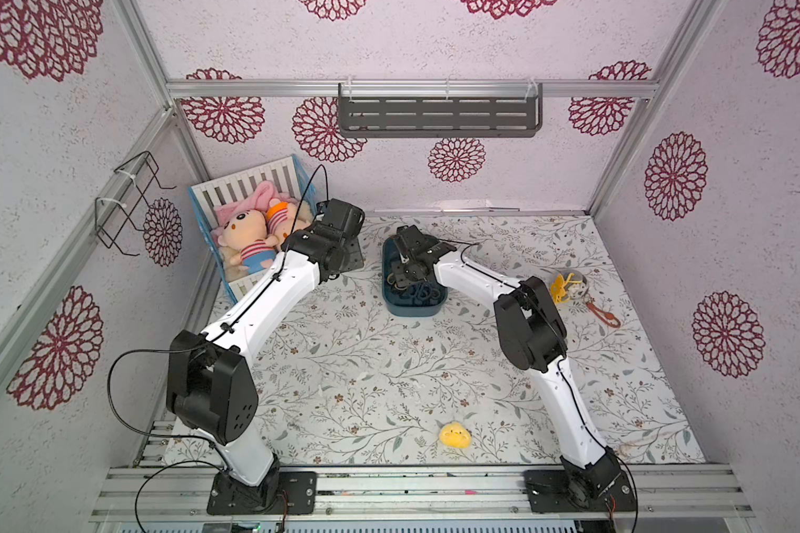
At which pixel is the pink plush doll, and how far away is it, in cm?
(240, 226), 98.5 cm
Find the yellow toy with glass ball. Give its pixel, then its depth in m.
(568, 286), 0.989 m
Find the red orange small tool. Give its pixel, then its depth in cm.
(604, 316), 100.8 cm
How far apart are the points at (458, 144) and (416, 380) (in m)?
0.659
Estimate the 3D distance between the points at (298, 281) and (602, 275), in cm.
90.5
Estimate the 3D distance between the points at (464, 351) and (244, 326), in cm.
60.8
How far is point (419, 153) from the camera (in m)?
1.143
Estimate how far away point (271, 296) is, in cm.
52.1
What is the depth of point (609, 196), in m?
1.200
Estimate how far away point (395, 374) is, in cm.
91.1
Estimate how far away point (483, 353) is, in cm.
94.5
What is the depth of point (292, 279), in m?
0.547
